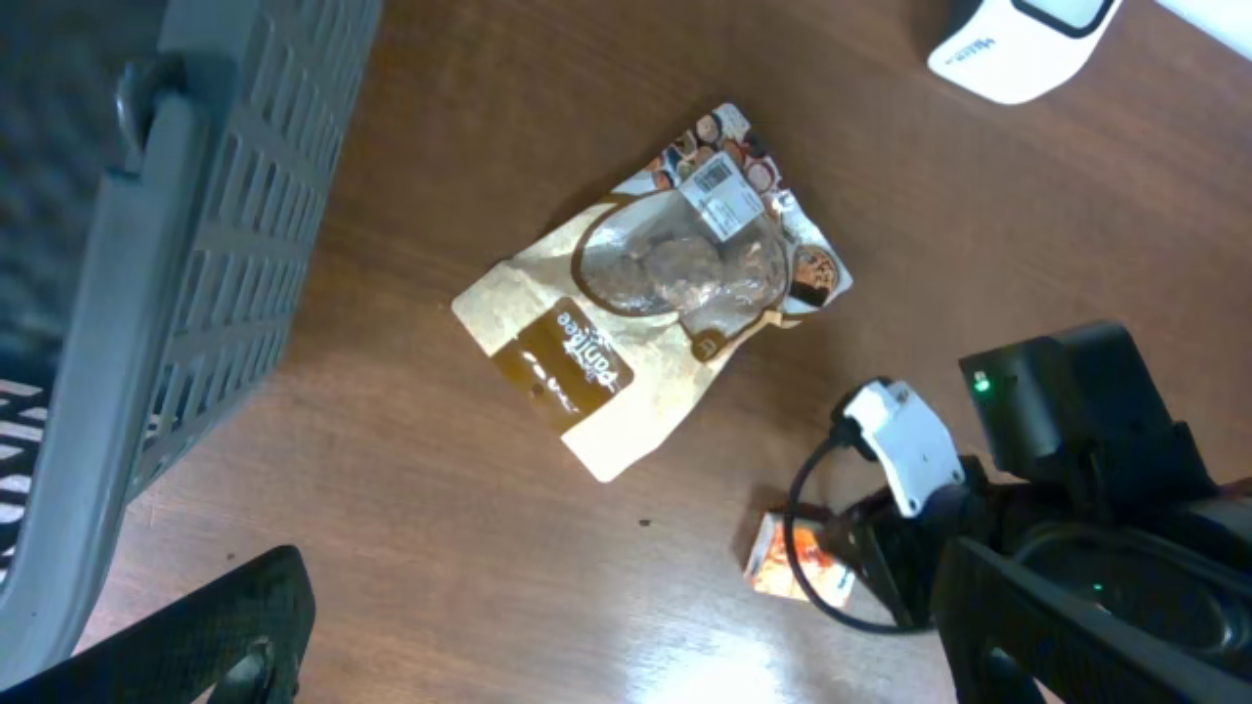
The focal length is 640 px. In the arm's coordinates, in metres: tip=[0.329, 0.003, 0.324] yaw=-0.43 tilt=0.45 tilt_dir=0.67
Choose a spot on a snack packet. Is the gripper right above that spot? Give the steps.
Snack packet: at (611, 319)
Where the gripper would land: (520, 375)
Error right in the image ≈ 0.056 m
Error up in the image ≈ 0.036 m
Image right, in the arm's axes = (cos(yaw), sin(yaw)) = (cos(-0.43), sin(-0.43)) = (0.909, -0.417)
Image up, in the arm's axes = (-sin(yaw), cos(yaw)) = (0.417, 0.909)
Move = error right × image right + error up × image up = 0.056 × (0.909, -0.417) + 0.036 × (0.417, 0.909) = (0.066, 0.009) m
Goal = tip + move = (0.329, 0.003) + (0.066, 0.009) = (0.395, 0.012) m
Distance to move = √(0.066² + 0.009²) = 0.067 m
Lined up (within 0.02 m)? 0.067 ≥ 0.02, so no
